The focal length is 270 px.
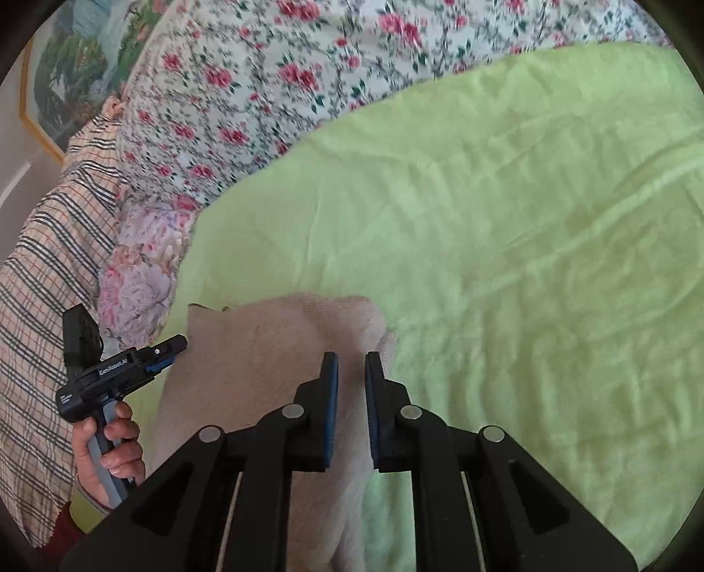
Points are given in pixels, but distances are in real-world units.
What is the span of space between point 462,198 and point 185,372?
282 mm

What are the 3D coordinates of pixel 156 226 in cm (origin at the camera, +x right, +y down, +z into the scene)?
(-46.9, -16.0, 52.3)

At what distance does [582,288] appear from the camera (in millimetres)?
118

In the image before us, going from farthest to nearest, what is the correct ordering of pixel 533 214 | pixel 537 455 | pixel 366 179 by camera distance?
pixel 366 179
pixel 533 214
pixel 537 455

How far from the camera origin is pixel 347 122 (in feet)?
0.986

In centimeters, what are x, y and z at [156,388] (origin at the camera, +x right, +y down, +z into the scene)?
(-35.4, 17.5, 38.2)

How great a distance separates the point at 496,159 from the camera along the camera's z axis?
0.186 meters

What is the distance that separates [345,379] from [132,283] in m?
0.620

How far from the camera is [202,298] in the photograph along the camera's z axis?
0.394 m

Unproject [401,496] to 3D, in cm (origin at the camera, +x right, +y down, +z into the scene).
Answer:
(3.1, 12.2, 12.8)

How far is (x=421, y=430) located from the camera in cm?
6.9

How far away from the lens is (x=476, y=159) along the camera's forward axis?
19.8 cm

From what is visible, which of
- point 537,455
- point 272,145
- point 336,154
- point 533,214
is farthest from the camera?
point 272,145

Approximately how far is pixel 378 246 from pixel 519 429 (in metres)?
0.178

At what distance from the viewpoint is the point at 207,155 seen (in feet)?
1.332

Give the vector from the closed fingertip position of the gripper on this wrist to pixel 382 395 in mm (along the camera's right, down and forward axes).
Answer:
(10, -1, -41)

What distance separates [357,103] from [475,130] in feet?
0.573

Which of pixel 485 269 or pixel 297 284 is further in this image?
pixel 297 284

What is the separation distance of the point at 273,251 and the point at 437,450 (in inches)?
11.78

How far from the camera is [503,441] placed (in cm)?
6.0

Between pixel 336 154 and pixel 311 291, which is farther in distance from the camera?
pixel 336 154

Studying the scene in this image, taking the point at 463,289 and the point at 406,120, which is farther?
the point at 406,120

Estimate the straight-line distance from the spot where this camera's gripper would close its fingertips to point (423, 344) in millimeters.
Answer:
69

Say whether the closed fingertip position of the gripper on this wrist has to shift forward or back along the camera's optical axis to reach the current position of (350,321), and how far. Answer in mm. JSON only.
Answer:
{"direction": "forward", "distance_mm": 21}

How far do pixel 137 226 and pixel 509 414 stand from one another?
76.2 centimetres

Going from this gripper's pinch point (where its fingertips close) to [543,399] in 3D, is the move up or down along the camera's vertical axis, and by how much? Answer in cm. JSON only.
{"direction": "down", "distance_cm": 2.0}

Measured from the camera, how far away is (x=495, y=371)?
138mm
